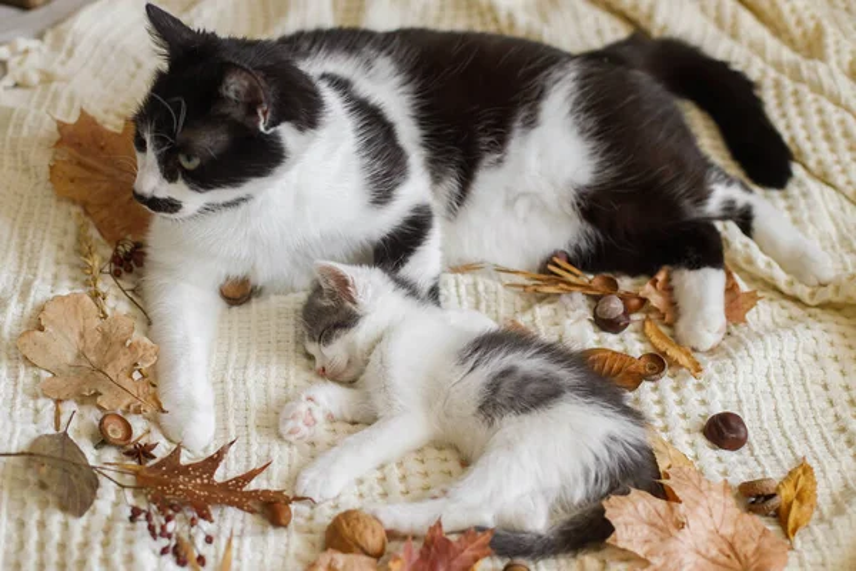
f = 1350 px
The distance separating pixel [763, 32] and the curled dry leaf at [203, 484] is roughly 65cm.
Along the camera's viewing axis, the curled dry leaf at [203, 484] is 76cm out.
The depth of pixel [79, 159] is 96cm.
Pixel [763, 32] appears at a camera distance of 114cm.
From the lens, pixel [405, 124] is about 97cm away.
